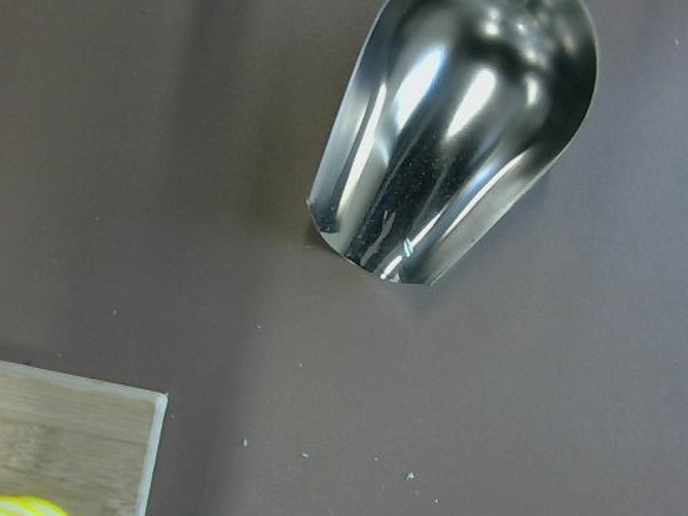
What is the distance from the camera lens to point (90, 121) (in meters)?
0.307

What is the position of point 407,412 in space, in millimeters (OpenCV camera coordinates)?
(31, 76, 314)

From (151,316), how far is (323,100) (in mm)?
132

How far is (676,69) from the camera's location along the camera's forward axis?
0.310 meters

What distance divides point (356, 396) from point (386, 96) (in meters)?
0.143

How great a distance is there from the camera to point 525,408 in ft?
1.033

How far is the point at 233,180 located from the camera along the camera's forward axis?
309mm

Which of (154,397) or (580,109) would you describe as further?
(154,397)

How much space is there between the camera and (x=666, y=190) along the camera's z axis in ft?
1.022

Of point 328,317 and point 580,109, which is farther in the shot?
point 328,317

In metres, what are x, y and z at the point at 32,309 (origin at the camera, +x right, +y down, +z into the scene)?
(-0.146, 0.024, 0.309)

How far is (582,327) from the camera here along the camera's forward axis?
314mm

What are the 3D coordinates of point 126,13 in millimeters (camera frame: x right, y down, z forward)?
(-102, -115, 305)

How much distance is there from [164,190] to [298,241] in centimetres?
6.8

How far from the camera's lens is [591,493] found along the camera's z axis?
317 millimetres

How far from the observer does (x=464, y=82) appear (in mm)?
284

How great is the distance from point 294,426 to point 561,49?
213 mm

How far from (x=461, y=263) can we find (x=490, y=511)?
0.410ft

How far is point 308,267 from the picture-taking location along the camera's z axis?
0.311 metres

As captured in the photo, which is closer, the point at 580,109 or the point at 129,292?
the point at 580,109

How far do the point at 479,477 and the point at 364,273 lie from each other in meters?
0.117
